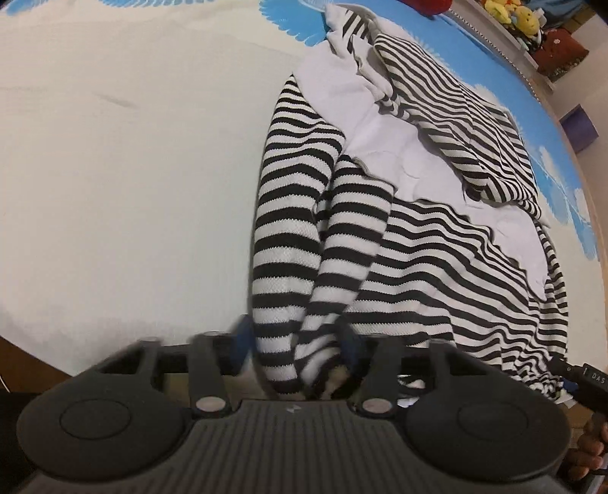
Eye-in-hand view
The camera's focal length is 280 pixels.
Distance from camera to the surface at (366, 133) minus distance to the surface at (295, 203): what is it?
Estimated 59 mm.
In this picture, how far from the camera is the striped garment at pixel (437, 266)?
Its depth is about 195 mm.
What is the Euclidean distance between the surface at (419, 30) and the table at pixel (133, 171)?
About 683 mm apart.
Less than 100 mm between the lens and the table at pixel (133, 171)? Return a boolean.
False
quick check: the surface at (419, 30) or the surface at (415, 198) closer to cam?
The surface at (415, 198).
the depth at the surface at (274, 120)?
About 198 mm.
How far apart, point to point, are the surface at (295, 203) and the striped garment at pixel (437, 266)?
Around 118 mm.
